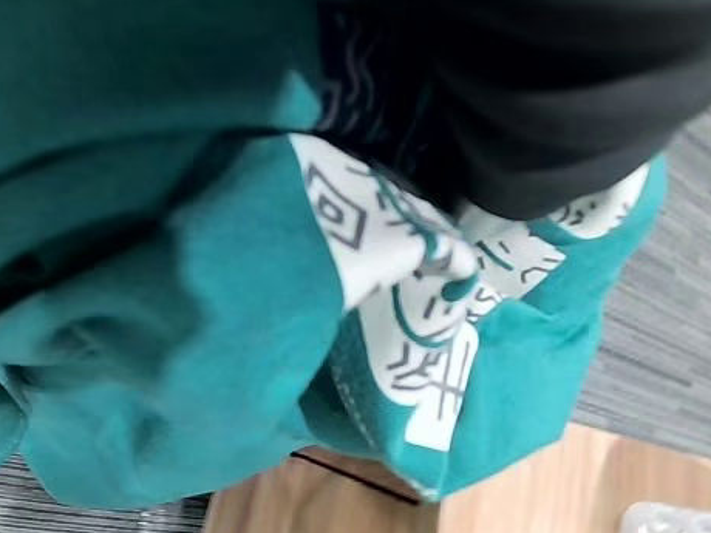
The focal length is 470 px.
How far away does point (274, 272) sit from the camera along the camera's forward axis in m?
0.062

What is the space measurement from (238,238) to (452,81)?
3.6 centimetres

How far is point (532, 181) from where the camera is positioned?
75 millimetres

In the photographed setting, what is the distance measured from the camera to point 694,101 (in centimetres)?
6.5

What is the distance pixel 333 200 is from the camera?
6.2cm

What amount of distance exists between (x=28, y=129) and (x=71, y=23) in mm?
13

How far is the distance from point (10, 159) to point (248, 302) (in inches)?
1.29

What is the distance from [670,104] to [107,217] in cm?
7.5

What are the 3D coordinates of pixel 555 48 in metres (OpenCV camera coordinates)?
(0.024, -0.026, 0.058)

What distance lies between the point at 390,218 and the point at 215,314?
2.7cm

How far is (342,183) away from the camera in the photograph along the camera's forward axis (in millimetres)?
63

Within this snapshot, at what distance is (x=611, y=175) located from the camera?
75 millimetres

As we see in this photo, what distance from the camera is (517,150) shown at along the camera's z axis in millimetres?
71

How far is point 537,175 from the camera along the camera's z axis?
0.242ft

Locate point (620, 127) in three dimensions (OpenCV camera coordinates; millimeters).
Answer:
(36, -19, 66)

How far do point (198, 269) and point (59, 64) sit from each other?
0.027 metres

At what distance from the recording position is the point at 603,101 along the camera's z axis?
0.063 meters

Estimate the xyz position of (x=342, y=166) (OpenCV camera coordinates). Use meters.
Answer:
(-0.002, -0.013, 0.063)
